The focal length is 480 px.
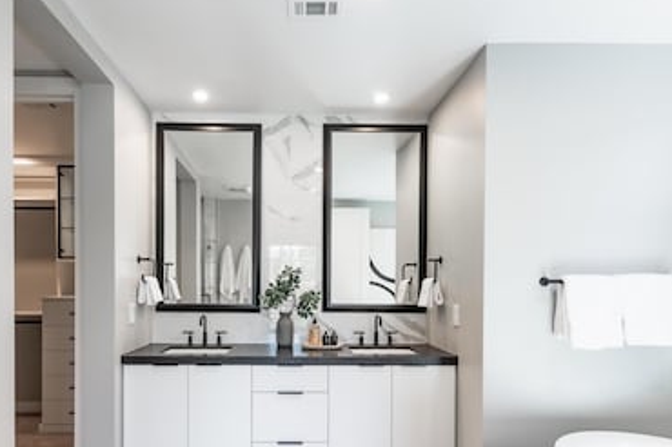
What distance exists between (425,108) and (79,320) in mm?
2551

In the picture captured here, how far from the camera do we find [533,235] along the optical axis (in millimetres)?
2486

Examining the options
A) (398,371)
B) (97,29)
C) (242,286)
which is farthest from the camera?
(242,286)

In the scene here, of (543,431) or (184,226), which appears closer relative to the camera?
(543,431)

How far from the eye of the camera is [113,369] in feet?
8.19

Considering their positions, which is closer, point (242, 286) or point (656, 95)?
point (656, 95)

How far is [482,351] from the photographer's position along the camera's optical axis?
2.42m

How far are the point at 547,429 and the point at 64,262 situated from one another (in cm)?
413

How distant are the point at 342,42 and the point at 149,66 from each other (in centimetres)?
107

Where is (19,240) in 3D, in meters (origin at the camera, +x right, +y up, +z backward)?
(-3.24, -0.18, -4.67)

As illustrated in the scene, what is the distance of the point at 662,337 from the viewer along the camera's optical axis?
2.38 m

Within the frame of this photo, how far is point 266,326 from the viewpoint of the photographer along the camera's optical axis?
3306 millimetres

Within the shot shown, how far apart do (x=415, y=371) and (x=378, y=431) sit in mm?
412

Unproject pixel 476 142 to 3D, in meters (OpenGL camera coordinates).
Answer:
(0.71, 0.40, -2.65)

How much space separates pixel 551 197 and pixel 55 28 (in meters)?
2.39

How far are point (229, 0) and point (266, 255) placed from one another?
1687 mm

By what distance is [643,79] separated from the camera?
2652 millimetres

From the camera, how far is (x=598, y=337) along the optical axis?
91.0 inches

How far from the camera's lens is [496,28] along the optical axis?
8.06 feet

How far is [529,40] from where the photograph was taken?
8.47 ft

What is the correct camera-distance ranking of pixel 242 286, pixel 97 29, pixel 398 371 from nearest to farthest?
pixel 97 29 → pixel 398 371 → pixel 242 286

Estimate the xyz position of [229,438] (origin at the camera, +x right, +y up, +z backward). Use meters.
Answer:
(-0.63, -1.26, -2.63)

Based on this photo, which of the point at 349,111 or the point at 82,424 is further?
the point at 349,111
